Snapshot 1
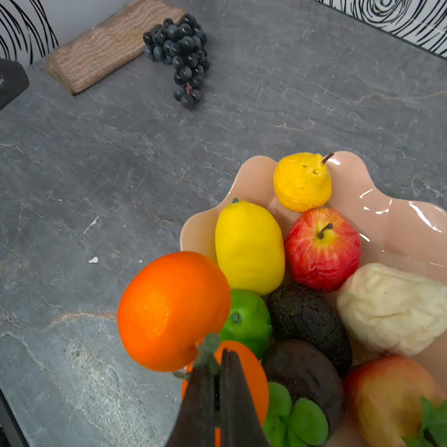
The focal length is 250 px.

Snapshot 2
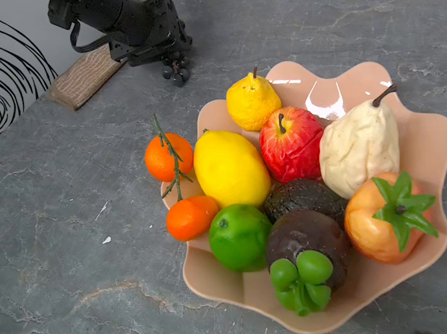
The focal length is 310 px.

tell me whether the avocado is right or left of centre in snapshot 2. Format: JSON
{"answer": "right"}
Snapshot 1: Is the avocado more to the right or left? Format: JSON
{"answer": "right"}
